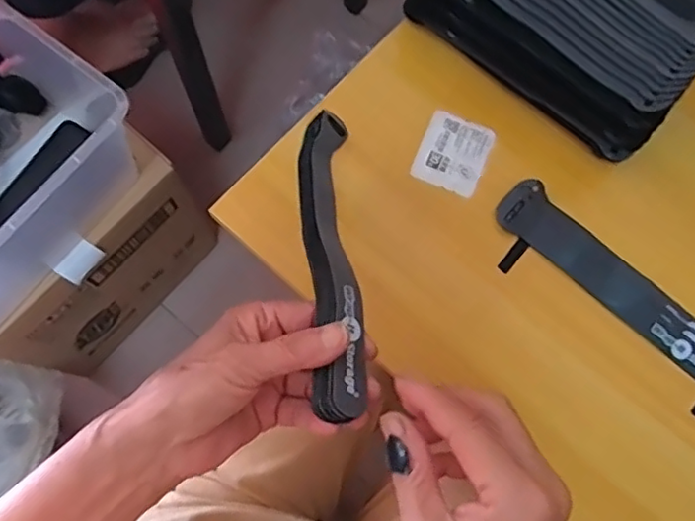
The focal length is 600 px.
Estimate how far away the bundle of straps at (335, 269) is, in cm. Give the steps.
Opposite edges: (323, 110), (341, 424)
True span ≈ 17.2 cm
Span in the image = √((341 - 323)² + (424 - 110)²) = 315 px
Distance = focal length · true span / span in the image = 600 · 17.2 / 315 = 32.8 cm
